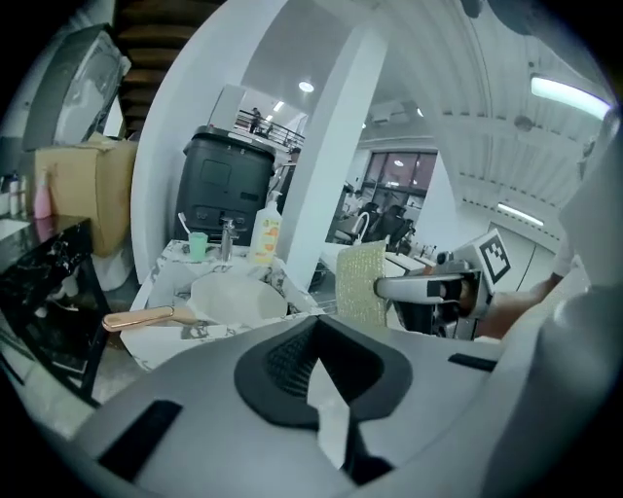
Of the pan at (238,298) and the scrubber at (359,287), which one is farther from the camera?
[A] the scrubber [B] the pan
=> B
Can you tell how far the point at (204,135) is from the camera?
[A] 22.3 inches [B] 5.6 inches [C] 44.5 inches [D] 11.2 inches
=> A
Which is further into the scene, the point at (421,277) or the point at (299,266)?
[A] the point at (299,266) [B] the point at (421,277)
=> A
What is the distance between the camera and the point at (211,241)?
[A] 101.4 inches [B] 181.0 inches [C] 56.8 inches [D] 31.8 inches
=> D
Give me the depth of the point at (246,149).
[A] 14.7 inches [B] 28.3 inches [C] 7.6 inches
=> B
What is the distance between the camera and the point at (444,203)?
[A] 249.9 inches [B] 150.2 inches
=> B
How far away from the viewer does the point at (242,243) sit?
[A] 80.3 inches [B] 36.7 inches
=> B
